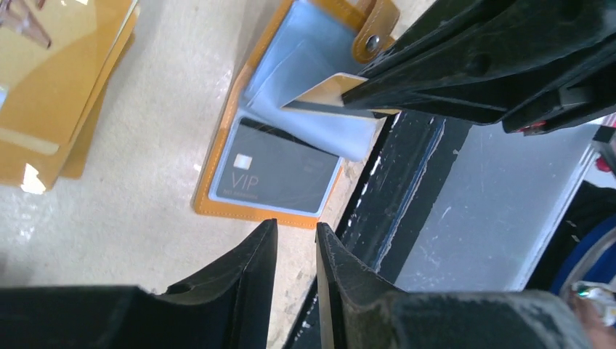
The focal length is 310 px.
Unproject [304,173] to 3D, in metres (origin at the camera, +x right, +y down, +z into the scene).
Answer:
(-0.006, -0.003, 0.230)

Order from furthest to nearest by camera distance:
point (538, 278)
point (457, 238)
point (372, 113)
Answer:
point (538, 278), point (457, 238), point (372, 113)

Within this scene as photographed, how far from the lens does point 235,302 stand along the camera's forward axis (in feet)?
0.203

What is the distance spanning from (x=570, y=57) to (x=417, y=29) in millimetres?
56

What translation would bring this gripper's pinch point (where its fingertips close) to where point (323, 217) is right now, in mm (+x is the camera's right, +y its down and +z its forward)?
(17, 10, 121)

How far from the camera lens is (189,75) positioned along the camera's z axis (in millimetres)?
173

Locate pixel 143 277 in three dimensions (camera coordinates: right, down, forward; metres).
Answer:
(-0.109, 0.064, 0.199)

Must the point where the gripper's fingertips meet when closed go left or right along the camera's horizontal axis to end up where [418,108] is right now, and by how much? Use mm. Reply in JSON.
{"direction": "right", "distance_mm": 64}

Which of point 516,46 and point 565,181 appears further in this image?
point 565,181

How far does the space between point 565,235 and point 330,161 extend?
33.90 inches

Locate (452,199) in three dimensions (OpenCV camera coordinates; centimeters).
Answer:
(16.4, 2.6, 36.5)

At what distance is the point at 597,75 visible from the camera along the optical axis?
0.107 meters

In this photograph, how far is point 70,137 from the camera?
5.11 inches

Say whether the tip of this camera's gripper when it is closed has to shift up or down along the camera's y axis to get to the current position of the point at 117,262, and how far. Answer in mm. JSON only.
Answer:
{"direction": "down", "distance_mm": 27}

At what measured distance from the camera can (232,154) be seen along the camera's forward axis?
197mm

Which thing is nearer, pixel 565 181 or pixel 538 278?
pixel 565 181

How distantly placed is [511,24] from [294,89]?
0.387 ft

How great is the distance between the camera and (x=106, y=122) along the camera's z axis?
15.9 cm

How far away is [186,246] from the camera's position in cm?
20.8

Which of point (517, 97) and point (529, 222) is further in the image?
point (529, 222)

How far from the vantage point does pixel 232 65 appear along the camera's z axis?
0.184 meters

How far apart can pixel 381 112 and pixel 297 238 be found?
124 mm

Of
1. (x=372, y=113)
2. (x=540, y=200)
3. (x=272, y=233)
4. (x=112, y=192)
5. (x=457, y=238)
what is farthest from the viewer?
(x=540, y=200)

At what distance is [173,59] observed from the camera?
0.166m

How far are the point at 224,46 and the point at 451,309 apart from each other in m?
0.182

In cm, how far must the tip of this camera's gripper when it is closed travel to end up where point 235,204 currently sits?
8.0

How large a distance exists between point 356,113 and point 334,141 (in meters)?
0.026
